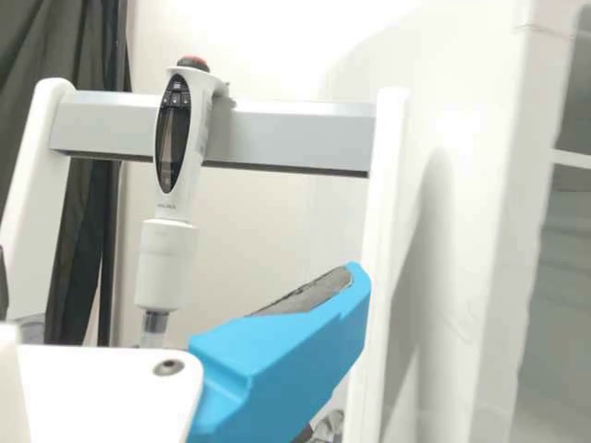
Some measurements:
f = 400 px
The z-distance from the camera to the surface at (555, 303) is 20.4 inches.
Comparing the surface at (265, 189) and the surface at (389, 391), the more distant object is the surface at (265, 189).
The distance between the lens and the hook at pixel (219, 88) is 11.5 inches.
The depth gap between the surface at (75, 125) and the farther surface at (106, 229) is 32.9 inches.
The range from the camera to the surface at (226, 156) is 11.6 inches.
